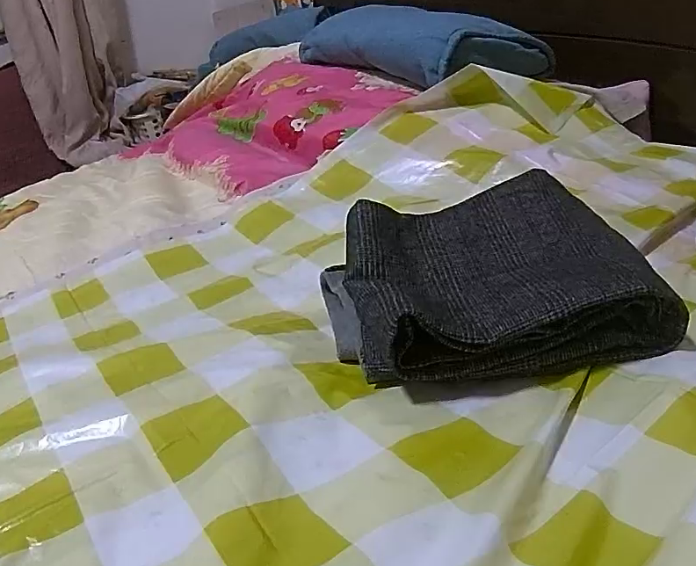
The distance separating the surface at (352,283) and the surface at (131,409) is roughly 171 millimetres.
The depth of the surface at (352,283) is 445 millimetres.
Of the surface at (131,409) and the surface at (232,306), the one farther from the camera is the surface at (232,306).
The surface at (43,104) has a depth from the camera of 1936 millimetres.
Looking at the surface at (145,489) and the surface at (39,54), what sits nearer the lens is the surface at (145,489).
